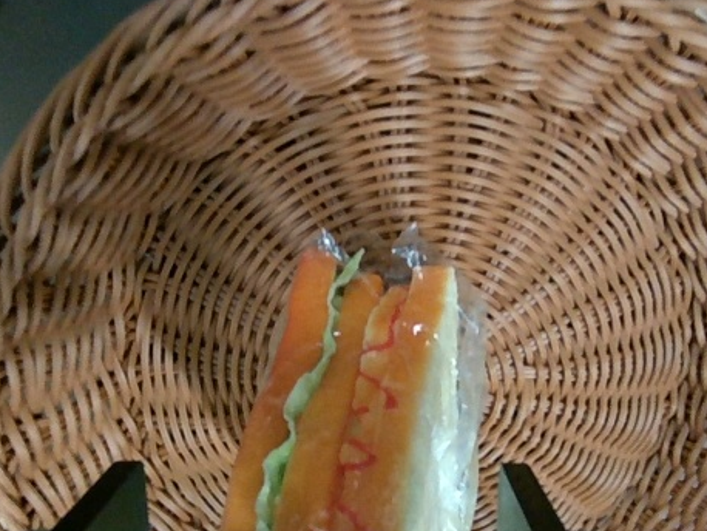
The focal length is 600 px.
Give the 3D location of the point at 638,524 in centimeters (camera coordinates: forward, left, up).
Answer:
(24.1, -11.9, -10.8)

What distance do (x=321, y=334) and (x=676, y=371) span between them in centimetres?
15.1

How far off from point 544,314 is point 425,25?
4.32 inches

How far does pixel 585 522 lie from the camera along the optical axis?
249 millimetres

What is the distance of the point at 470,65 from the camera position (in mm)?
196

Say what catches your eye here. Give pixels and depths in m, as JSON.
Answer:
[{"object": "sandwich", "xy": [345, 479], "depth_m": 0.138}]

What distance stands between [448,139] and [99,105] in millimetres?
110

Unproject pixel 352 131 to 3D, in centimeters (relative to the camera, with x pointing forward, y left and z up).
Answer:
(20.4, 0.0, 4.5)

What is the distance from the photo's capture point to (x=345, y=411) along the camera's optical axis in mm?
153

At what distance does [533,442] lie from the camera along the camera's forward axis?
232 millimetres

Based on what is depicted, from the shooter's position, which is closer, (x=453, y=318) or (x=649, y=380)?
(x=453, y=318)

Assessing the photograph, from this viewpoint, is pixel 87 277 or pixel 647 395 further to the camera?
pixel 647 395

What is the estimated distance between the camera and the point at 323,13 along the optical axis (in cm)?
16.4

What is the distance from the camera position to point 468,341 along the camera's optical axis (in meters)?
0.18

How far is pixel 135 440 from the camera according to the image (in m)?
0.23

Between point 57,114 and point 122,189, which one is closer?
point 57,114

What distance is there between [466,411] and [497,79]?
0.362 feet

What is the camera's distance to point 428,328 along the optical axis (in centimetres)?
17.1
